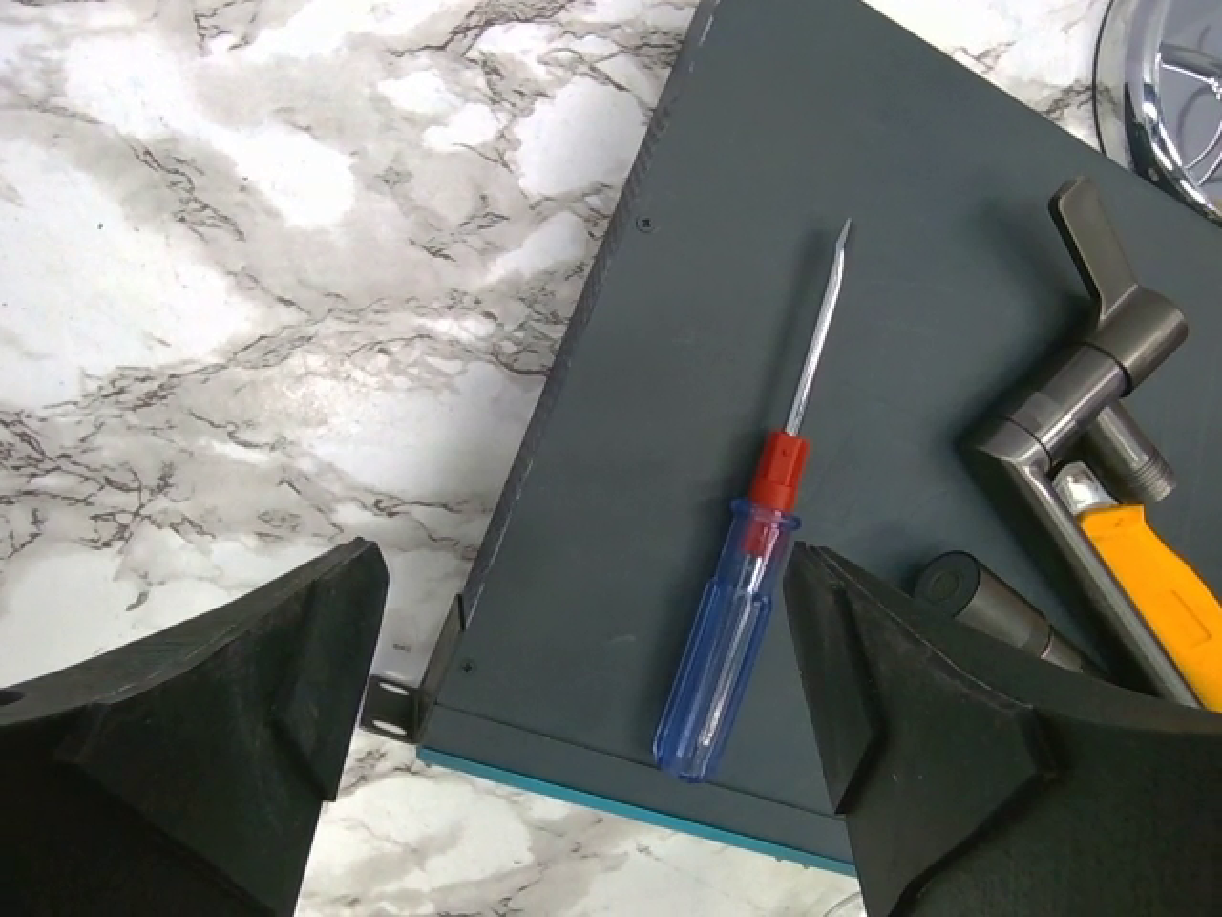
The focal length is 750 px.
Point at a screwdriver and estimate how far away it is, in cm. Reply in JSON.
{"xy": [736, 602], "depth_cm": 24.5}
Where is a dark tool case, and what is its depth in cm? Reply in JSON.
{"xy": [808, 115], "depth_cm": 24.9}
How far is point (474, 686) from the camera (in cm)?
24.4
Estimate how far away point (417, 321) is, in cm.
27.1
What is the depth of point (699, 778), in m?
0.25
